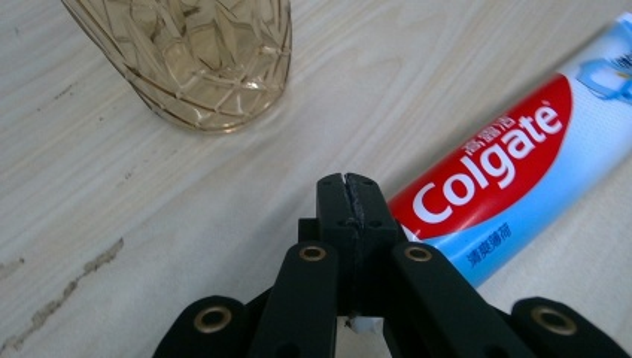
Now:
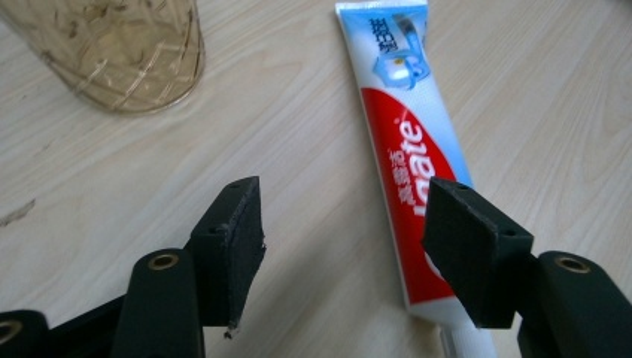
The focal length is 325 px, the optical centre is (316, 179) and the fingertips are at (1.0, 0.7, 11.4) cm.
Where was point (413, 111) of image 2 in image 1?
[577, 113]
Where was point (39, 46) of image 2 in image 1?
[123, 61]
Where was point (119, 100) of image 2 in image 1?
[206, 117]
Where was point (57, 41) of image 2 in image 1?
[146, 52]
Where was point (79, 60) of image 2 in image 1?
[168, 73]
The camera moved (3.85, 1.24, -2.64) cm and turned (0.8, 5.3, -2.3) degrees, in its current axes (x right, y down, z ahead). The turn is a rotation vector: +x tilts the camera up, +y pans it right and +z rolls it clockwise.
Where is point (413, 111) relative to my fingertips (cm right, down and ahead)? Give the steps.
Same point in image 1: (577, 113)
Lens distortion: small
With the camera's turn undone = (577, 113) rotated by (-0.8, -5.3, 2.3) degrees = (532, 131)
Disparity in x = 532 - 413 = 119 px
Pixels from centre = 532 - 316 = 216 px
Depth = (focal length * move right - pixels from centre * move ahead) / disparity = (325 * 3.85 - 216 * (-2.64)) / 119 = (1251.25 - (-570.24)) / 119 = 1821.49 / 119 = 15.3 cm
Right of the camera = (x - centre x) * depth / focal length = (413 - 316) * 15.3 / 325 = 4.6 cm
Down from the camera = (y - centre y) * depth / focal length = (111 - 179) * 15.3 / 325 = -3.2 cm
Offset = (right, down, depth) - fingertips = (4.6, -3.2, 15.3) - (1.0, 0.7, 11.4) = (3.6, -3.9, 3.9) cm
If I closed now, would that point be between the fingertips? no
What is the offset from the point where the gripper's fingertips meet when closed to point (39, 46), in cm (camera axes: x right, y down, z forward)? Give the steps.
Same point in image 1: (123, 61)
Lens distortion: small
With the camera's turn undone = (123, 61) rotated by (-0.8, -5.3, 2.3) degrees = (86, 50)
Disparity in x = 86 - 39 = 47 px
Pixels from centre = 86 - 316 = -230 px
Depth = (focal length * move right - pixels from centre * move ahead) / disparity = (325 * 3.85 - (-230) * (-2.64)) / 47 = (1251.25 - 607.2) / 47 = 644.05 / 47 = 13.7 cm
Right of the camera = (x - centre x) * depth / focal length = (39 - 316) * 13.7 / 325 = -11.7 cm
Down from the camera = (y - centre y) * depth / focal length = (46 - 179) * 13.7 / 325 = -5.6 cm
Offset = (right, down, depth) - fingertips = (-11.7, -5.6, 13.7) - (1.0, 0.7, 11.4) = (-12.7, -6.3, 2.3) cm
If I closed now, would that point be between the fingertips? no
